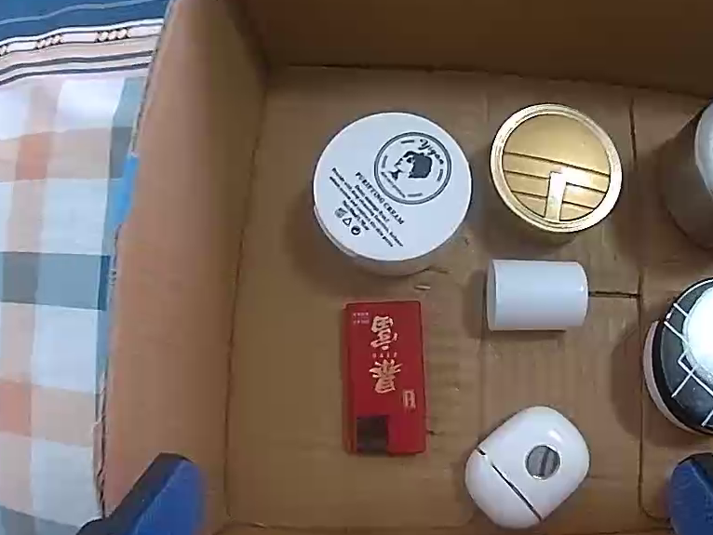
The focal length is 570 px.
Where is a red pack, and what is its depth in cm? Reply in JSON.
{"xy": [383, 378], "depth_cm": 25.4}
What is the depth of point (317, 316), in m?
0.269
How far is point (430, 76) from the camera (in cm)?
29.2
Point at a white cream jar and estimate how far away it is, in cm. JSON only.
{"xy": [391, 193], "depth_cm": 23.9}
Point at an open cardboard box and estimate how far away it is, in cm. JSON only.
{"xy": [169, 254], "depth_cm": 19.6}
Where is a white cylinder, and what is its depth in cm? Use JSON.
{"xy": [537, 294], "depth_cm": 25.0}
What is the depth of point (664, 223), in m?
0.283
